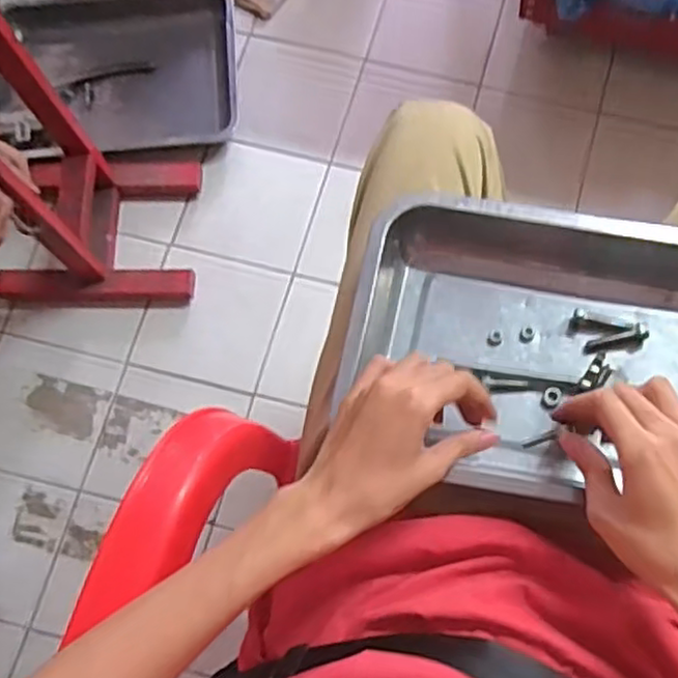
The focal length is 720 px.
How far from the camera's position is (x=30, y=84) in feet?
3.62

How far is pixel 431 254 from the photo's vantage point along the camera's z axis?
0.58m

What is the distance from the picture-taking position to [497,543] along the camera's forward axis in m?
0.46

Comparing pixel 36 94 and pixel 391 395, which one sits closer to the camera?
pixel 391 395

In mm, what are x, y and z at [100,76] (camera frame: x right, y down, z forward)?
(-411, -449, 1466)

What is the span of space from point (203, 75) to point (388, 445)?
1182 millimetres

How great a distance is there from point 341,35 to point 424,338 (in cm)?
103.0

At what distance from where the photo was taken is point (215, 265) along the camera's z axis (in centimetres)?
125.0

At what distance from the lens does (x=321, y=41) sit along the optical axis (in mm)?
1426

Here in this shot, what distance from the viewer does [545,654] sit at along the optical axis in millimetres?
401

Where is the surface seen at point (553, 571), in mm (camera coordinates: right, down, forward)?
(143, 155, 437)

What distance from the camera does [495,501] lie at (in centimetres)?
48.5

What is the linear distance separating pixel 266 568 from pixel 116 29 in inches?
54.00

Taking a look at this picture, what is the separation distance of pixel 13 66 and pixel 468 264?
2.522 ft

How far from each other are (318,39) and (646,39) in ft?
1.95

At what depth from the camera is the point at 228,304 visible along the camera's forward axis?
122.0cm

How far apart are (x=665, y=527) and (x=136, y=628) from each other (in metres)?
0.29

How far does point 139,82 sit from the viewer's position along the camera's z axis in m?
1.48

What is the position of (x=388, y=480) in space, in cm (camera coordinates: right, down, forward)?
(3.2, 8.8, 42.1)
